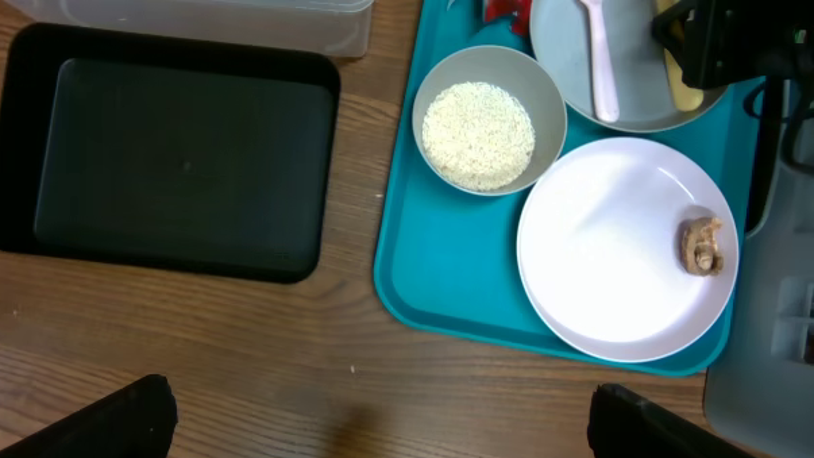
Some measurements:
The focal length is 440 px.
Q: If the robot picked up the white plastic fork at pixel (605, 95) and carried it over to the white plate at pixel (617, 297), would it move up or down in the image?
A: down
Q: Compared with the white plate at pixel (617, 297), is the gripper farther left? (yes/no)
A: Yes.
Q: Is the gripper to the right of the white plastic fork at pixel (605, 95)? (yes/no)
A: No.
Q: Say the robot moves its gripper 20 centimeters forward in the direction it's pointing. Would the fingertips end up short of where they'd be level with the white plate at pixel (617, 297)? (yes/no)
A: Yes.
